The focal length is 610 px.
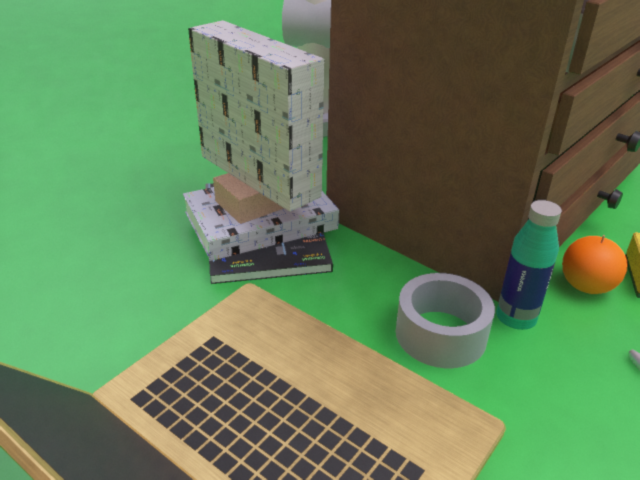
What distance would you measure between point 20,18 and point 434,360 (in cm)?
156.8

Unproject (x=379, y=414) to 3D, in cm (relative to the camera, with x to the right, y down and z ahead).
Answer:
(5.7, 16.6, 57.8)

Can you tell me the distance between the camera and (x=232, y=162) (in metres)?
0.791

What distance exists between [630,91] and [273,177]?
453 millimetres

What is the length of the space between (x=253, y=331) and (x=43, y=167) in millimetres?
537

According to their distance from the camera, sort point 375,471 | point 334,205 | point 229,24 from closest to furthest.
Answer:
point 375,471, point 229,24, point 334,205

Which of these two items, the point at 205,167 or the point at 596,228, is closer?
the point at 596,228

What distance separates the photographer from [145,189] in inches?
36.72

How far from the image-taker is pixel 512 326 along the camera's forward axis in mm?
694

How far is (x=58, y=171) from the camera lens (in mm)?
974

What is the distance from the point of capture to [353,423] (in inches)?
22.41

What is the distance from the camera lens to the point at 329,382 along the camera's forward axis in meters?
0.609

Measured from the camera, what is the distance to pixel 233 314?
68.9 centimetres

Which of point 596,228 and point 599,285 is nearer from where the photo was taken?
point 599,285

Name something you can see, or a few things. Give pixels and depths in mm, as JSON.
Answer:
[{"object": "box", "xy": [260, 111], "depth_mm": 699}, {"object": "laptop", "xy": [247, 409], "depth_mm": 579}]

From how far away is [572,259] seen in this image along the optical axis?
725 millimetres

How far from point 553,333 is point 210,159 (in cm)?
48.9

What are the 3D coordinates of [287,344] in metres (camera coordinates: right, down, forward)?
(-0.035, 0.112, 0.652)
